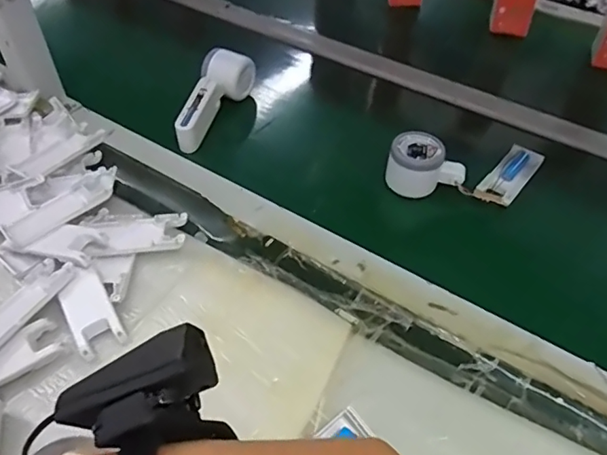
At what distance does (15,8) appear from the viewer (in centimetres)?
59.4

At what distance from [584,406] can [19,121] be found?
0.66 meters

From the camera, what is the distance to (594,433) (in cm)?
41.3

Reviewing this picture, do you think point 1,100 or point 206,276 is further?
point 1,100

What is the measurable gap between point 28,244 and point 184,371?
1.075ft

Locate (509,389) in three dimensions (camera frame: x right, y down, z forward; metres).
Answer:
(0.171, 0.135, 0.435)

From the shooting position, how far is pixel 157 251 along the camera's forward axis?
1.655ft

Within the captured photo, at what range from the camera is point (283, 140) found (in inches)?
54.83

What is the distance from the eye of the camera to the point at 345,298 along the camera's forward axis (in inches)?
19.31

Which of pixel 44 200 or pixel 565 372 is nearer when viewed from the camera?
pixel 565 372

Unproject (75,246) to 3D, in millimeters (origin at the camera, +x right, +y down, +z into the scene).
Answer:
(-213, 18, 488)

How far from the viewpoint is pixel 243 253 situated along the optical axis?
0.52m

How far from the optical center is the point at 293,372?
0.43 metres

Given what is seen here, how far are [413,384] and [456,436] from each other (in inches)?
1.96

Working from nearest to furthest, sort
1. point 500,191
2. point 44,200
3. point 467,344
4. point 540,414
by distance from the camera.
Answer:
point 540,414 → point 467,344 → point 44,200 → point 500,191

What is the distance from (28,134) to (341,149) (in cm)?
87.3

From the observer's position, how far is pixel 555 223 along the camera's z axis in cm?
84.7

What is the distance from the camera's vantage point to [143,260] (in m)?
0.50

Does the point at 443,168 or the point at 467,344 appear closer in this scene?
the point at 467,344

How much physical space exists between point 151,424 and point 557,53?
3.652 feet

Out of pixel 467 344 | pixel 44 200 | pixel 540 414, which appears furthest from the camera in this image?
pixel 44 200

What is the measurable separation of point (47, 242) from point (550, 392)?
46.6 cm

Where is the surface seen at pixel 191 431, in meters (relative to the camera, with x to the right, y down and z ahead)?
(-0.050, 0.091, 0.234)
